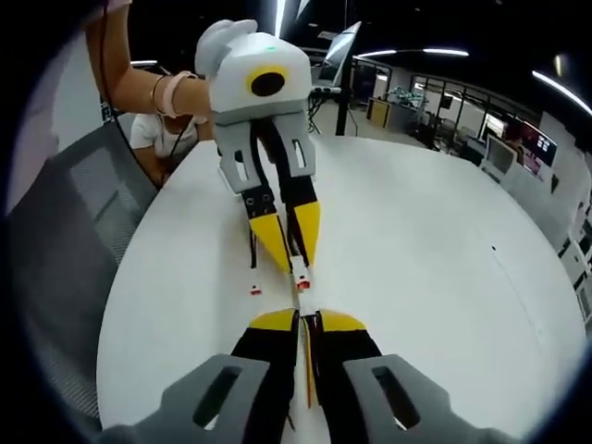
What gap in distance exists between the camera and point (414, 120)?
3833 mm

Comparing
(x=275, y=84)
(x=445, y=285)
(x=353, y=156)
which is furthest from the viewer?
(x=353, y=156)

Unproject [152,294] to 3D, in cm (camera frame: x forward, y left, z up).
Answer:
(14.8, 15.6, -7.4)

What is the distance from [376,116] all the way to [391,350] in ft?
16.355

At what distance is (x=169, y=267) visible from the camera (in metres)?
0.176

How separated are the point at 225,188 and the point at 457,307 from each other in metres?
0.370

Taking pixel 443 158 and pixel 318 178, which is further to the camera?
pixel 443 158

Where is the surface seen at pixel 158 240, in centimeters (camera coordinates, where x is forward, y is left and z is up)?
(20.3, 18.7, -2.2)

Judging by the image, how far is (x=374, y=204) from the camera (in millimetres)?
291

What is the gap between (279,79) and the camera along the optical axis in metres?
0.101

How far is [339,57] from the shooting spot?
1.426 feet

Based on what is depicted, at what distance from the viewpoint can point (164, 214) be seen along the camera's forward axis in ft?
0.793

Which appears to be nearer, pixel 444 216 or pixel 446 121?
pixel 444 216

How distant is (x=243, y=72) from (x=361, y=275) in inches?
8.06

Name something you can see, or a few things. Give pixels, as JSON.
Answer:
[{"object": "grey chair", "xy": [69, 250]}]

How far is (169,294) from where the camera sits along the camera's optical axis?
15.3 cm

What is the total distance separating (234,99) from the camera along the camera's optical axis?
10.8cm

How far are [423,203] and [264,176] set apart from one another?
0.305 metres
